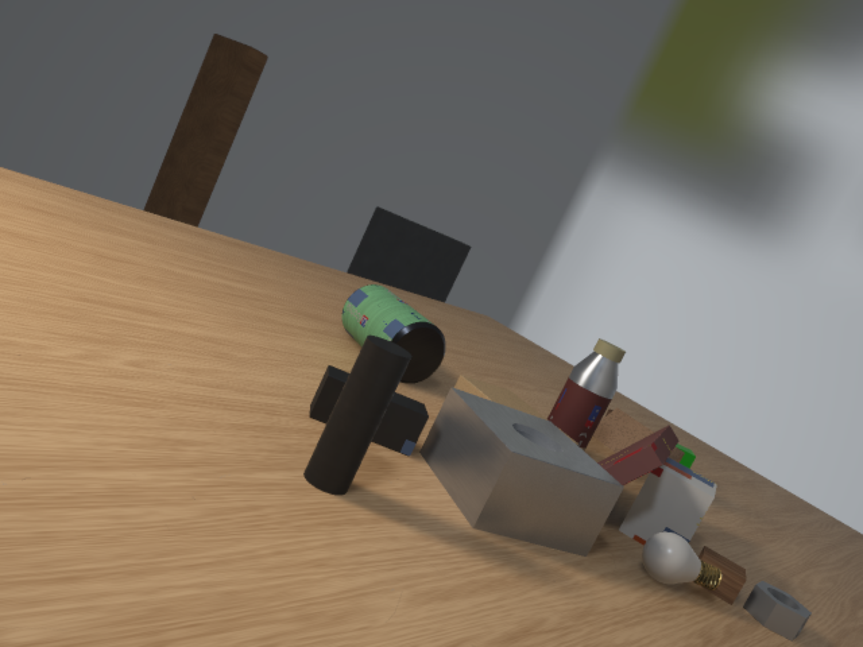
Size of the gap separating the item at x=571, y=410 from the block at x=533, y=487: 15.3 cm
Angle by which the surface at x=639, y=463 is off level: 90 deg
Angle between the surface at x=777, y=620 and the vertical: 0 deg
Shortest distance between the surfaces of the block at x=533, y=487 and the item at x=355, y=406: 8.6 cm
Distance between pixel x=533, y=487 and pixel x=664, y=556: 11.8 cm
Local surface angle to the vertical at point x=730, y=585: 0 deg
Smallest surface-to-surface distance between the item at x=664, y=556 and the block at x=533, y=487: 4.5 cm
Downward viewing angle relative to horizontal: 9 deg
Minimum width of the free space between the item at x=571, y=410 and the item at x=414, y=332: 12.5 cm
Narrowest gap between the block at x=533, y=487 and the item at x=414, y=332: 16.4 cm
